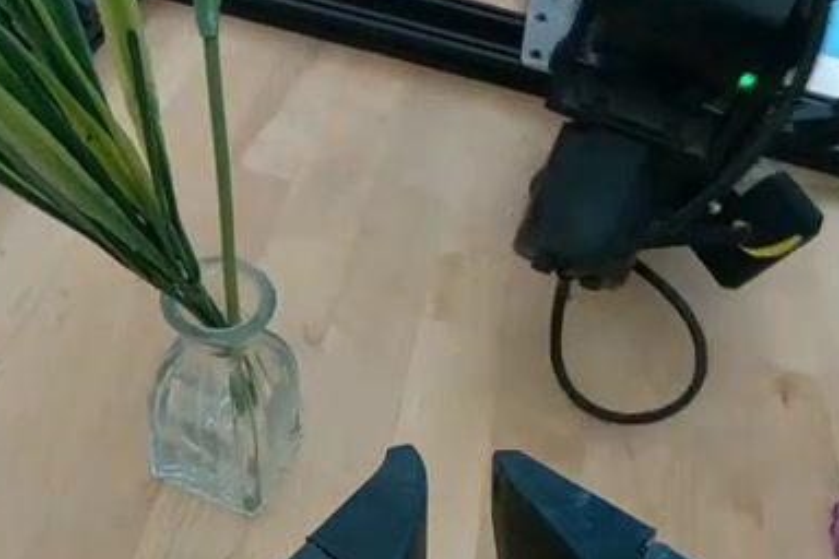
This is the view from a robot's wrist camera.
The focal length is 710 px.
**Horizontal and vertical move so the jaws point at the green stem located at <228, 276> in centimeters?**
Left by 6.8 centimetres, then up by 0.4 centimetres

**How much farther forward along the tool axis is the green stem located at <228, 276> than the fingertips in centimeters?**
14.0 centimetres

